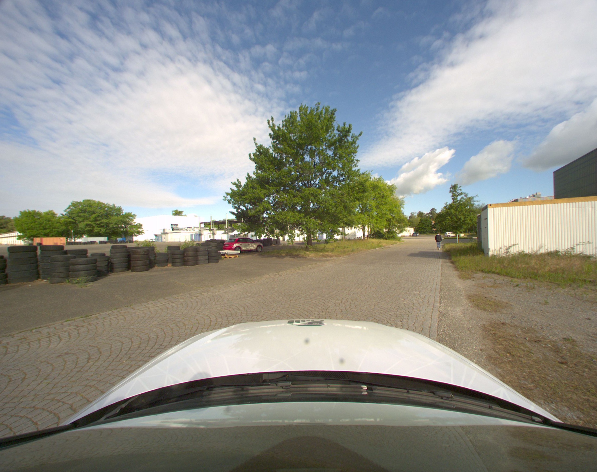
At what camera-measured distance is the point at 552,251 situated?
9.48 meters

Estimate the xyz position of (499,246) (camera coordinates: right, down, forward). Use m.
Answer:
(9.35, 0.55, 10.62)

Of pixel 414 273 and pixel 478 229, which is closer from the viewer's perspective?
pixel 414 273

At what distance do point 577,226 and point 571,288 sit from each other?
20.7ft

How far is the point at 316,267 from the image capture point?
11096mm

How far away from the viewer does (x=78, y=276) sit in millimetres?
7565

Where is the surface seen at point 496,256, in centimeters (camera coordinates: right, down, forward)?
(864, 97, 996)

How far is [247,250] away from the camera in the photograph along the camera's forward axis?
2093cm

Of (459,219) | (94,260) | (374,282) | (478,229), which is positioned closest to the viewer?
(374,282)

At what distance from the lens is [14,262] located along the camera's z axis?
7939mm

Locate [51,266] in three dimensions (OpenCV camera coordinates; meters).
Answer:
(-9.54, 1.18, 8.49)

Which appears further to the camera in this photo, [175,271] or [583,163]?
[583,163]

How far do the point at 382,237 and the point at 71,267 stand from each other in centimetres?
3995

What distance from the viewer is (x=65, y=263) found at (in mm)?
7815

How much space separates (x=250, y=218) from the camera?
18.2 m

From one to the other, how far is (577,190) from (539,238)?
3257 centimetres

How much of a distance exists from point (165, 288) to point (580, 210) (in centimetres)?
1595

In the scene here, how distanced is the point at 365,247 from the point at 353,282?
15605 mm

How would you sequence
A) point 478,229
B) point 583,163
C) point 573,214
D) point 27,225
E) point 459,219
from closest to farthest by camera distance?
point 573,214
point 478,229
point 583,163
point 459,219
point 27,225

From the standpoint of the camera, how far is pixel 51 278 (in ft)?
27.8

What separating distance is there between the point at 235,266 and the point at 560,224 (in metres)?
14.7

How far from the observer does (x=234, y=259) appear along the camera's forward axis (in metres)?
15.5

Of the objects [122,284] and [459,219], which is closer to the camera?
[122,284]
